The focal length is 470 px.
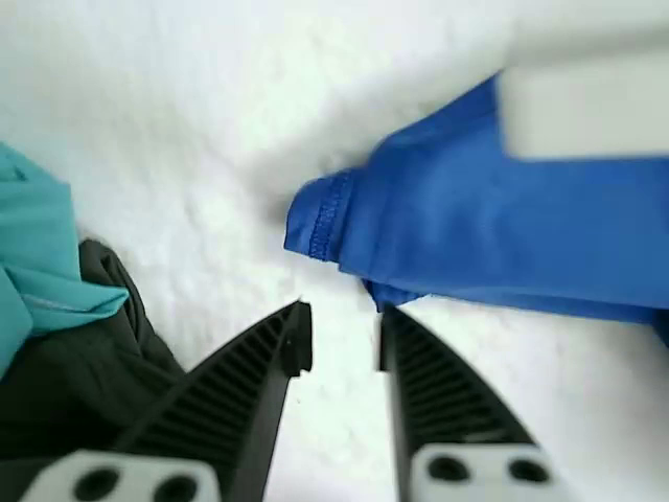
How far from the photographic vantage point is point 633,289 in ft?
0.548

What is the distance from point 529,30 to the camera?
17.9 cm

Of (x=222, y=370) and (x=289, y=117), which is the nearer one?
(x=222, y=370)

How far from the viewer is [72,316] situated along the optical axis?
0.182m

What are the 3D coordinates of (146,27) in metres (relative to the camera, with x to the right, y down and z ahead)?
(-0.072, -0.086, 0.183)

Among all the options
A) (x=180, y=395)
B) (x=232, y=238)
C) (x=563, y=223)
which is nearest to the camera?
(x=180, y=395)

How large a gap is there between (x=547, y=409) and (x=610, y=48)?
0.533ft

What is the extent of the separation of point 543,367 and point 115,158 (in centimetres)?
21.4

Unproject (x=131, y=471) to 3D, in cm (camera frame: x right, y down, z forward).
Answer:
(-3.1, 3.3, 7.2)

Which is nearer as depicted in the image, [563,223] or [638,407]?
[563,223]

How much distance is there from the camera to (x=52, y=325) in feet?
0.586

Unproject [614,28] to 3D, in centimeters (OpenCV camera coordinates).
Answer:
(10.6, -8.4, 17.8)

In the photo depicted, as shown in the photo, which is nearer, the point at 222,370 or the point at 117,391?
the point at 222,370

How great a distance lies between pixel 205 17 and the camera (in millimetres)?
181

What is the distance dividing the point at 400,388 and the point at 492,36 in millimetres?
146

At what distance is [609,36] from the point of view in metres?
0.179

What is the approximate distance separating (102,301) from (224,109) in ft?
0.301

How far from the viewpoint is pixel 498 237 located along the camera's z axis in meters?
0.168

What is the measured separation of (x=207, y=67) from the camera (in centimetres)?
18.7

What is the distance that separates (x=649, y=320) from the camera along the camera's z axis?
210 mm

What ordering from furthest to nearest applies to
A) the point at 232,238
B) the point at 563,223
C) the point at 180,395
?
the point at 232,238, the point at 563,223, the point at 180,395

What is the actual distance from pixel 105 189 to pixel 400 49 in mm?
136
